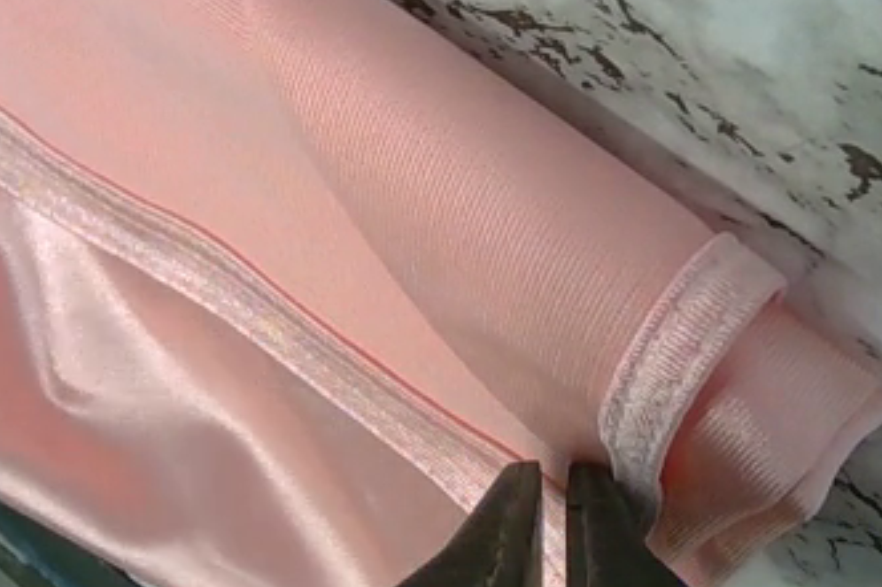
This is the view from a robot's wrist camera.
The left-right offset of the pink cloth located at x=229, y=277 with respect to the end effector is 5.2 centimetres to the left.
The pink cloth appears at a camera distance of 16.5 centimetres.
